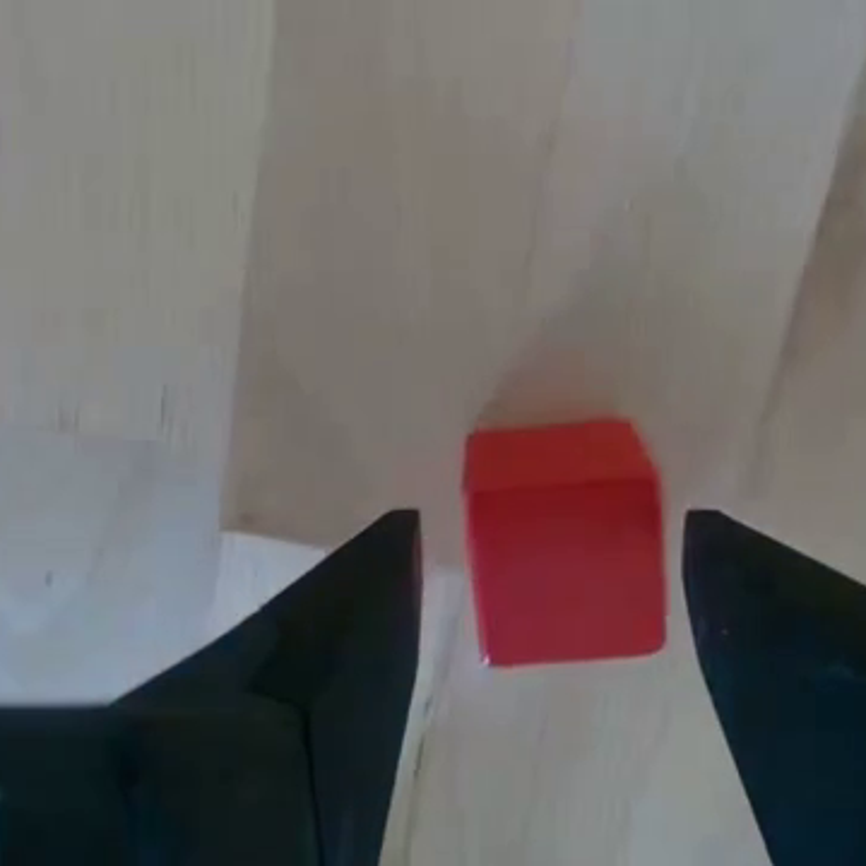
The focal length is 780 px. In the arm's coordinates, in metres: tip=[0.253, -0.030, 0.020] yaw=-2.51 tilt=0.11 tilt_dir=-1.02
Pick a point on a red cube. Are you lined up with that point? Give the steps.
Red cube: at (564, 542)
Spot straight below the gripper: (537, 537)
Error right in the image ≈ 0.004 m
Error up in the image ≈ -0.001 m
Image right, in the arm's axes = (cos(yaw), sin(yaw)) = (cos(-2.51), sin(-2.51)) = (-0.807, -0.590)
Image up, in the arm's axes = (-sin(yaw), cos(yaw)) = (0.590, -0.807)
Move = error right × image right + error up × image up = 0.004 × (-0.807, -0.590) + (-0.001) × (0.590, -0.807) = (-0.004, -0.002) m
Goal = tip + move = (0.253, -0.030) + (-0.004, -0.002) = (0.249, -0.032) m
Distance to move = √((-0.004)² + (-0.002)²) = 0.004 m
Lined up (within 0.02 m)? 0.004 < 0.02, so yes
